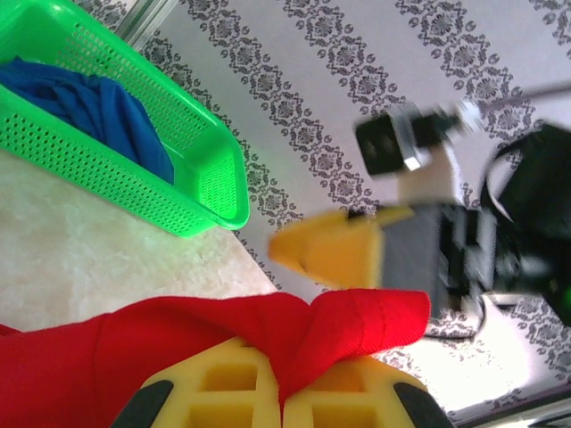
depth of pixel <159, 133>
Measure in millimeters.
Maybe 621 millimeters.

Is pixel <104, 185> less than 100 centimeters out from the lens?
yes

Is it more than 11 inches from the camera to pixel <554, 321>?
yes

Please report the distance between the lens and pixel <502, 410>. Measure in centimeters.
About 67.4 centimeters.

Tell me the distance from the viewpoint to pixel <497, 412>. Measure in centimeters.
67.7 centimeters or so.

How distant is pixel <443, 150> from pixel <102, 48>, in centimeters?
About 51.7 centimeters apart.

